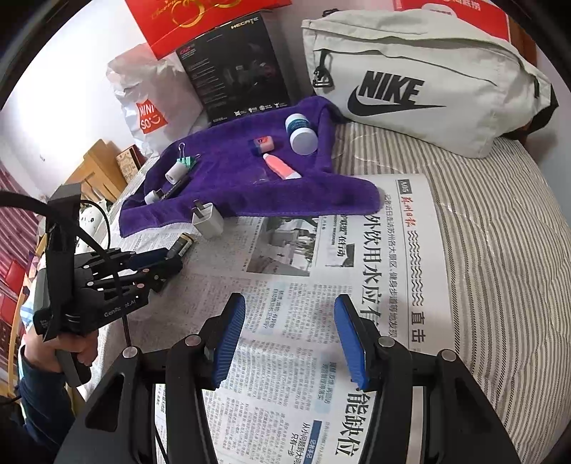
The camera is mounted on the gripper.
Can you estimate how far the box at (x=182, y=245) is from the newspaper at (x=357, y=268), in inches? 7.5
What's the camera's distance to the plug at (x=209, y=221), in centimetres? 22.3
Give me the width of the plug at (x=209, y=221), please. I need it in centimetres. 3.0
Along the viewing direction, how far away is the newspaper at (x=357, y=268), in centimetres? 17.2
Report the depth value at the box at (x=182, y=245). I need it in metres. 0.234
